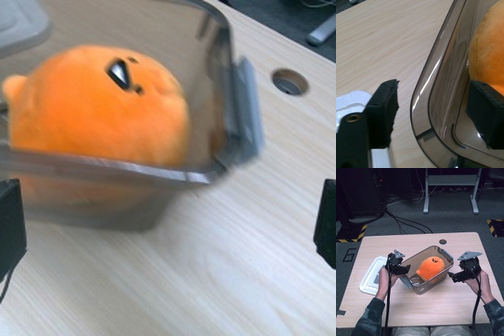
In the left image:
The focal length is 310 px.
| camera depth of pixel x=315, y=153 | 34.7 centimetres. |
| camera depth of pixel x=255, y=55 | 42.0 centimetres. |
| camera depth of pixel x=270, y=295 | 25.8 centimetres. |
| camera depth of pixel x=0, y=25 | 35.9 centimetres. |
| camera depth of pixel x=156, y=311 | 23.6 centimetres. |
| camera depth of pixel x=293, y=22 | 162.4 centimetres. |
